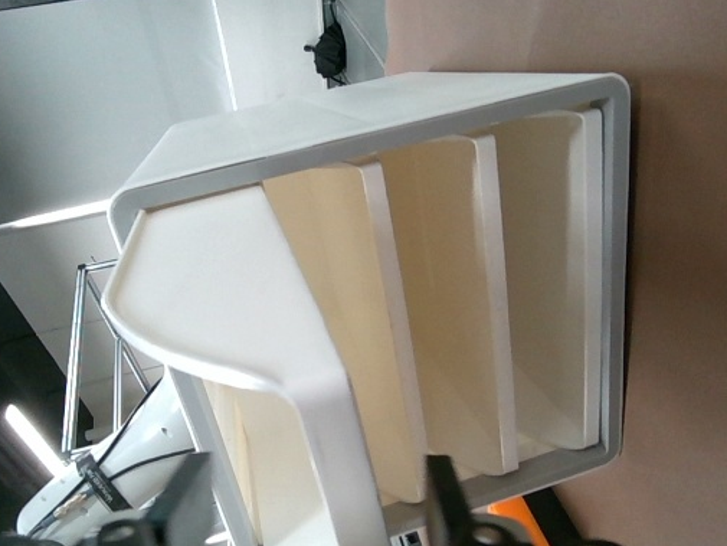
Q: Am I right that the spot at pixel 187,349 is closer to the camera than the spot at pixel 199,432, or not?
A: Yes.
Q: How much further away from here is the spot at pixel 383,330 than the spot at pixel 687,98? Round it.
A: 6 cm.
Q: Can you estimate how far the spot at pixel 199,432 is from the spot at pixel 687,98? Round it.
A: 32 cm.
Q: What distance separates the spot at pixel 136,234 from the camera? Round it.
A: 24 cm.
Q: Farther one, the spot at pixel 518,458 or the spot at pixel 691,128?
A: The spot at pixel 518,458.
